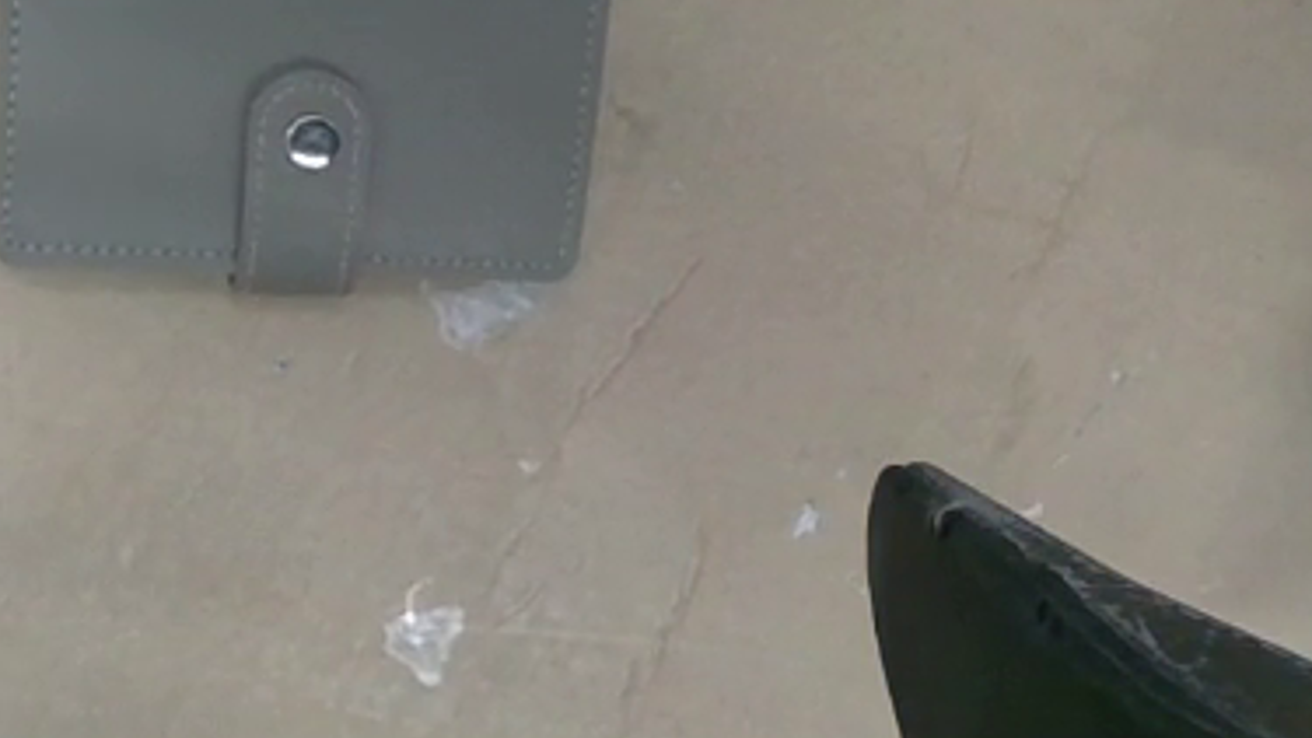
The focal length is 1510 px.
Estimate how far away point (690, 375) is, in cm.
30.8
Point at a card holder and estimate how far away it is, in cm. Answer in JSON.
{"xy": [309, 5], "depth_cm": 25.5}
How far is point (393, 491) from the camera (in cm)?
29.8
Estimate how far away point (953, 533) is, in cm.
12.4
